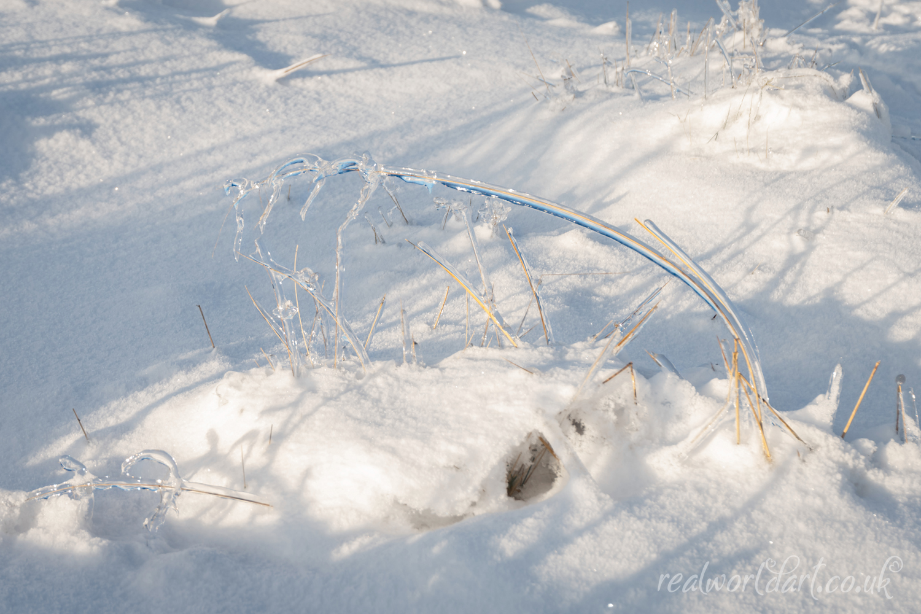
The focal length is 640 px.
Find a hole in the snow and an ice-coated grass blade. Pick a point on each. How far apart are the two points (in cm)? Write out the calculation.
Hole in the snow: at (532, 468), depth ≈ 45.6 cm
Ice-coated grass blade: at (521, 201), depth ≈ 44.3 cm
Difference across the image ≈ 18.7 cm
Depth difference = 45.6 - 44.3 = 1.3 cm
Total distance = √(difference across the image² + depth difference²) = √(18.7² + 1.3²) = 18.7 cm
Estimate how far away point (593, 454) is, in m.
0.464
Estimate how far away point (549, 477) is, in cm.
45.6
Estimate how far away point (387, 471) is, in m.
0.446
